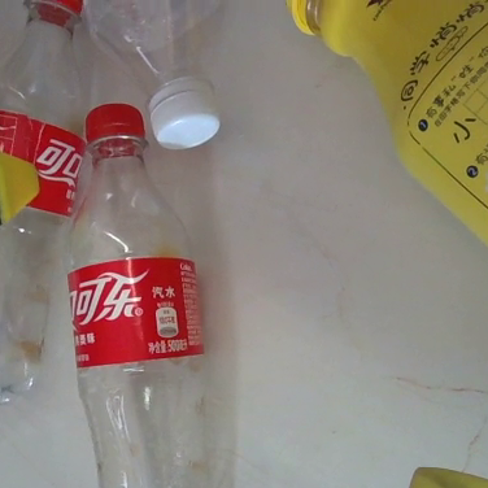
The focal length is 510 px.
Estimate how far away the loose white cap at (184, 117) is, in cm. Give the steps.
Real size ≈ 3.1 cm
Edges: (176, 80), (191, 147)
Size in the image = √((191 - 176)² + (147 - 80)²) = 69 px
Distance = focal length × real size / size in the image = 510 × 3.1 / 69 = 22.9 cm
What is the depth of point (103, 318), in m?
0.224
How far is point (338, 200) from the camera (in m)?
0.231
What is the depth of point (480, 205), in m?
0.152
